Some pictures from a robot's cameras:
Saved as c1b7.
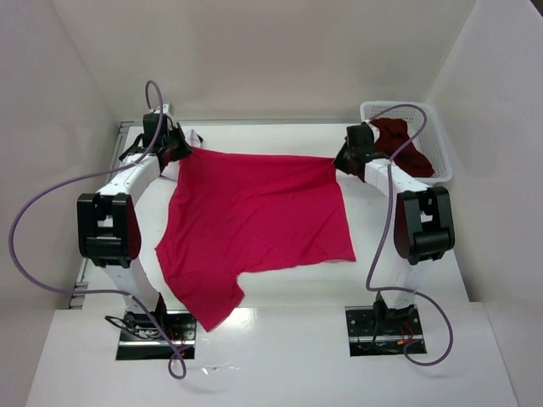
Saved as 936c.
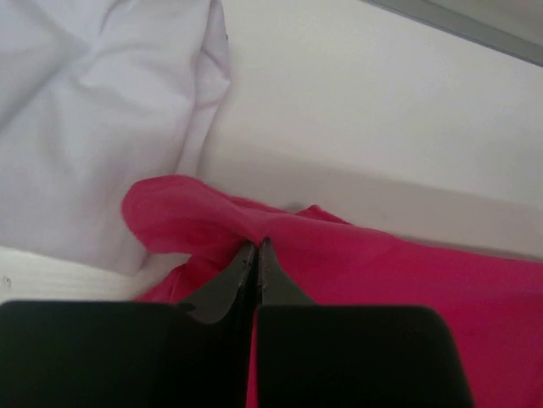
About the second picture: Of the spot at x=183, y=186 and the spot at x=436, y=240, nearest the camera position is the spot at x=183, y=186.
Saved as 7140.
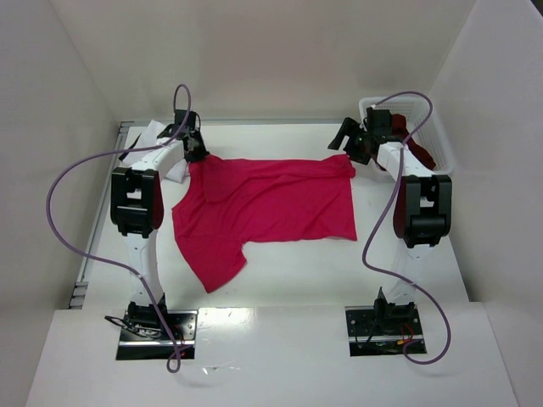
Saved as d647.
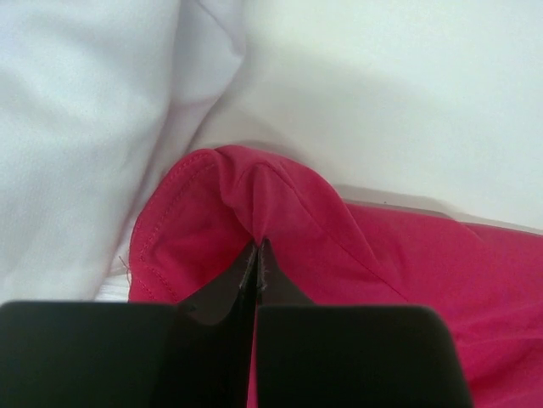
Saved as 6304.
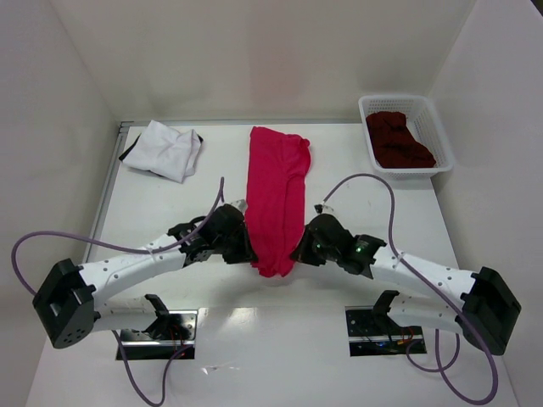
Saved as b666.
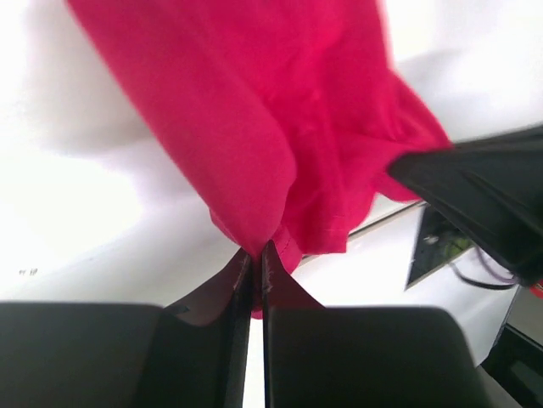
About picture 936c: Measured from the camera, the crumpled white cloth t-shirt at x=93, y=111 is 0.195 m away.
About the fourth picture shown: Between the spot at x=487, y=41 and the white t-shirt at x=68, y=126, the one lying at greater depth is the spot at x=487, y=41.
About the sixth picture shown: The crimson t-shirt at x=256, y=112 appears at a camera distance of 0.175 m.
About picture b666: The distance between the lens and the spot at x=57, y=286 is 0.200 m.
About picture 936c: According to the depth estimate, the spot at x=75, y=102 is 0.193 m from the camera.
